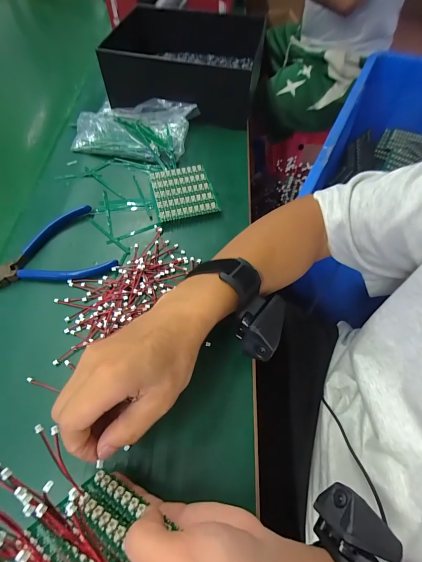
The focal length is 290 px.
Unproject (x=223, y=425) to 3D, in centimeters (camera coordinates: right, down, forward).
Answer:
(1.2, 13.8, 27.1)

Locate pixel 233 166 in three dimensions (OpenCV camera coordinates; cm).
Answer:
(3.4, -17.3, 44.7)

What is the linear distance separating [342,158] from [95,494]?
815 mm

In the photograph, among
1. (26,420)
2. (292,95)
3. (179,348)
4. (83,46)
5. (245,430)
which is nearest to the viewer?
(179,348)

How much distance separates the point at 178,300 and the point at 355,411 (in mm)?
263

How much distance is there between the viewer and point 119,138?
1.452ft

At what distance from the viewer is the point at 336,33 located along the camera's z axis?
82.4 cm

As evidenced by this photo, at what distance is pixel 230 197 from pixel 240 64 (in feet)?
1.02

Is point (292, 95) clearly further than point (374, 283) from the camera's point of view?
Yes

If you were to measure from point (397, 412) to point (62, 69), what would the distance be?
60.06 inches

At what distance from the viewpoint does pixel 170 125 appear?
1.502 ft

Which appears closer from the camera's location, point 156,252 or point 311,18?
point 156,252

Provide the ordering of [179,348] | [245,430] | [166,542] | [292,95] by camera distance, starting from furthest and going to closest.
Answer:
[292,95] > [245,430] > [179,348] > [166,542]

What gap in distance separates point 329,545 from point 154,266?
11.41 inches

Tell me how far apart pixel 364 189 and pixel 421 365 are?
17.9cm

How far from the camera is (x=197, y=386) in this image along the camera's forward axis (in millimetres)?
286

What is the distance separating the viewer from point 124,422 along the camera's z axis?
0.632 feet

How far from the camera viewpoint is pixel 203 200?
386mm

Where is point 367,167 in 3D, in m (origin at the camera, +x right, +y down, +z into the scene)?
(0.399, -0.289, 0.749)

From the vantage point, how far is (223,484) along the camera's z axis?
23.9 cm

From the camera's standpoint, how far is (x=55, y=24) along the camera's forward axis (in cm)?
104.6

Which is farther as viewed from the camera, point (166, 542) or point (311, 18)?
point (311, 18)

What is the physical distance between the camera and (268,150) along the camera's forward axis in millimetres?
1202
